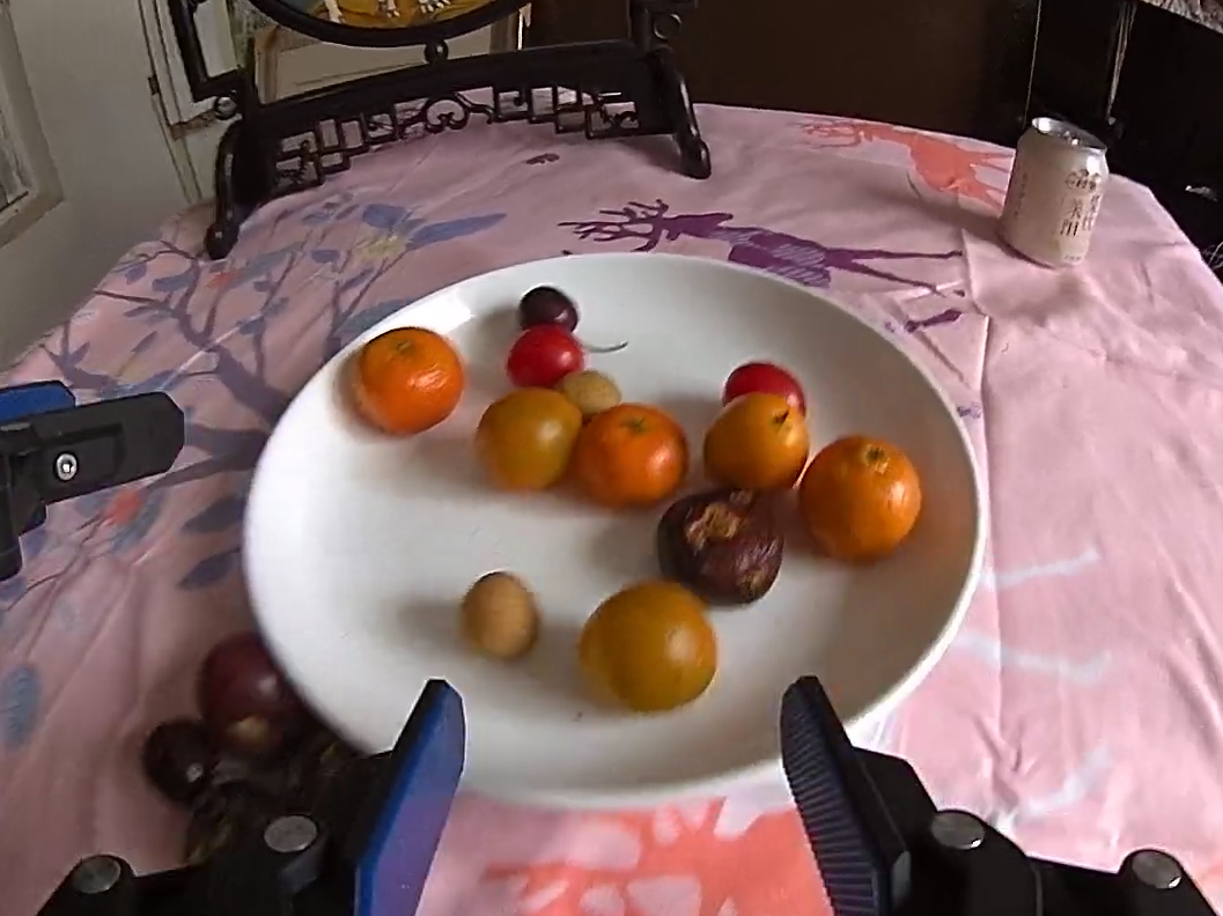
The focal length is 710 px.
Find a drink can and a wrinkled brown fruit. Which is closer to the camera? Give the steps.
Drink can: pixel (1058, 194), depth ≈ 35.1 cm
Wrinkled brown fruit: pixel (722, 544), depth ≈ 21.5 cm
Depths: 21.5 < 35.1
Closer to the camera: wrinkled brown fruit
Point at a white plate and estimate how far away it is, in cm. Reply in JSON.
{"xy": [361, 559], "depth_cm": 24.0}
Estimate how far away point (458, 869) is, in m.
0.18
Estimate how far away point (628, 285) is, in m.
0.32
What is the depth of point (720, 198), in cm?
44.4
